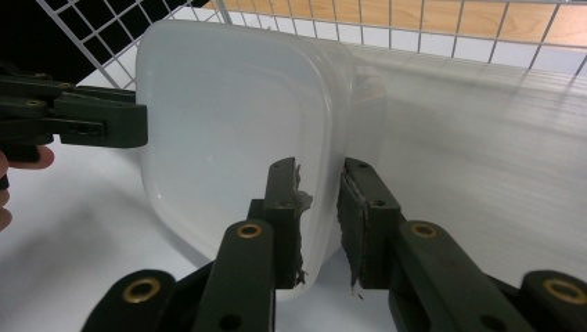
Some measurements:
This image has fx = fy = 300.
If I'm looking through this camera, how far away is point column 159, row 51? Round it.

6 inches

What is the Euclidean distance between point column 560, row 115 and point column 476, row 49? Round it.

4 inches

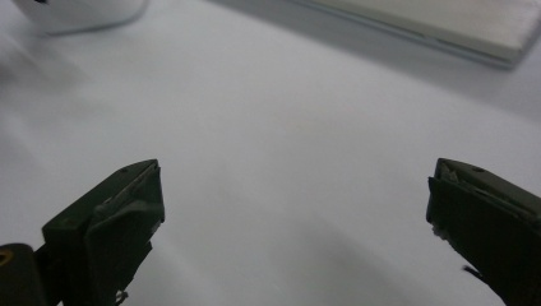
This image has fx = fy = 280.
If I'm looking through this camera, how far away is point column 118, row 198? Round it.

3 inches

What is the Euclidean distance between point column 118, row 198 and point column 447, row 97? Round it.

8 inches

